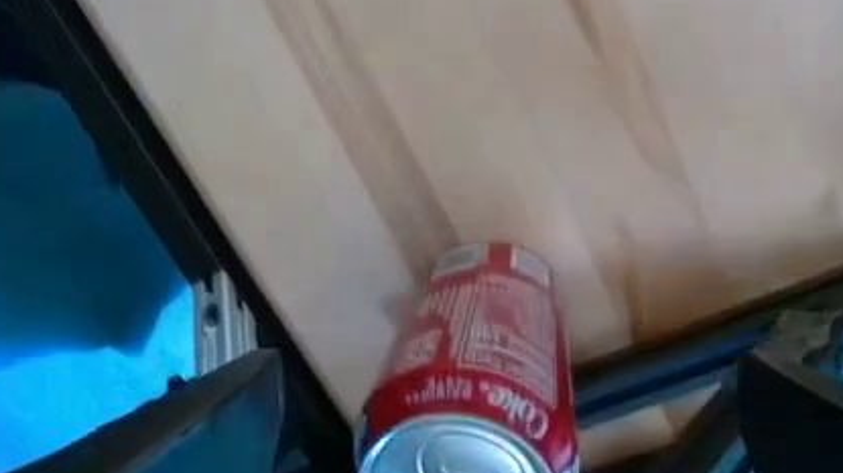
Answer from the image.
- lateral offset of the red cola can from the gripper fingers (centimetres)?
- Left 0.9cm.
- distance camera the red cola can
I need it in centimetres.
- Roughly 18.2cm.
